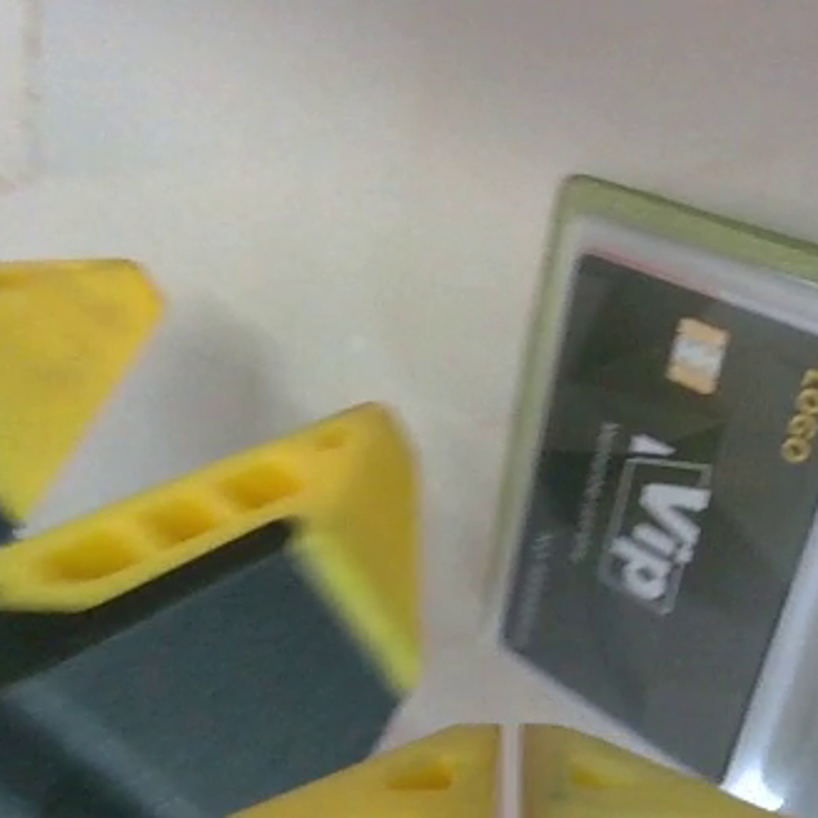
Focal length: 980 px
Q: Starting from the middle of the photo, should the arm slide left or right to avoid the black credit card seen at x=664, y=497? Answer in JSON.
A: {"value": "left"}
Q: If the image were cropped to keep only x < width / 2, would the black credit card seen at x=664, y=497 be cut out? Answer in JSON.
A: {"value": "yes"}
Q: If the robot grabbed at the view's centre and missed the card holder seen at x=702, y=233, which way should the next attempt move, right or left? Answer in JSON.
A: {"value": "right"}
